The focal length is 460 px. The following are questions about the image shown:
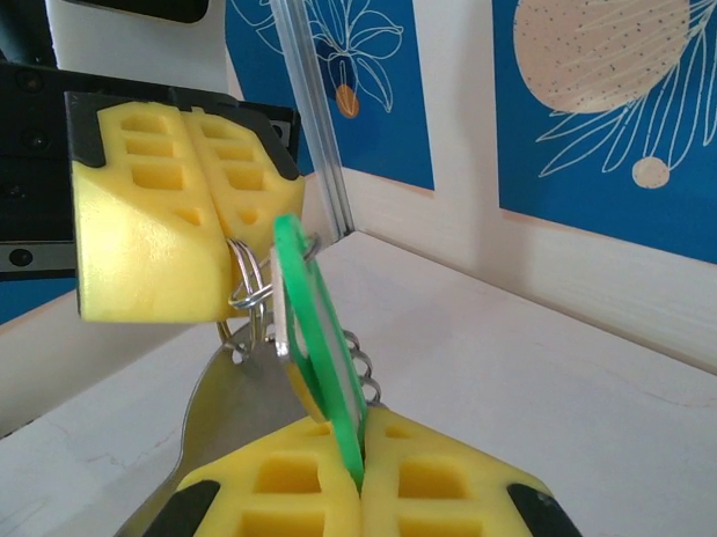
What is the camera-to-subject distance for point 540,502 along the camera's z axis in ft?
0.194

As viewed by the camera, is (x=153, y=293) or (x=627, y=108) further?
(x=627, y=108)

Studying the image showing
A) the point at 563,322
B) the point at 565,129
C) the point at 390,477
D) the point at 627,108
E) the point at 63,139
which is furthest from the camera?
the point at 563,322

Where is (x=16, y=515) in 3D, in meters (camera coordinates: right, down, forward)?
(-0.404, 0.293, 0.533)

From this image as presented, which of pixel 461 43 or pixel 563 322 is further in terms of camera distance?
pixel 563 322

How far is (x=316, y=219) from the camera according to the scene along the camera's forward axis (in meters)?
0.968

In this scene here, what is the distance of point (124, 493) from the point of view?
1.732 ft

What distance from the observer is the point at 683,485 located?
41.7 centimetres

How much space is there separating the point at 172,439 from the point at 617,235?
606 mm

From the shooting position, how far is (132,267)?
0.087 metres

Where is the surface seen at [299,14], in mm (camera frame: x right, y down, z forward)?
(-100, -432, 767)

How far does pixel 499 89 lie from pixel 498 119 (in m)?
0.038

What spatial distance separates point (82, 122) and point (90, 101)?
1.2 centimetres

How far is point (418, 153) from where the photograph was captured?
727mm

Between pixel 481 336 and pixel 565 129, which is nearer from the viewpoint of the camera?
pixel 565 129

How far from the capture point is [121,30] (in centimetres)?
17.4

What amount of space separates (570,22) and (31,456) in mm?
841

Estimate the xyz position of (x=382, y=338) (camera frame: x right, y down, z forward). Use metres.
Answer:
(0.035, 0.102, 0.664)

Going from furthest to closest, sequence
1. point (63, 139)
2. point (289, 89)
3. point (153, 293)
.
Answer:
1. point (289, 89)
2. point (63, 139)
3. point (153, 293)

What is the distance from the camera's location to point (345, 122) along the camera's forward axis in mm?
835

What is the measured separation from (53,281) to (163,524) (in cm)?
76.3

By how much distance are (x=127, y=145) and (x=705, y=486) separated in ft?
1.752

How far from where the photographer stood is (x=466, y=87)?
597 millimetres
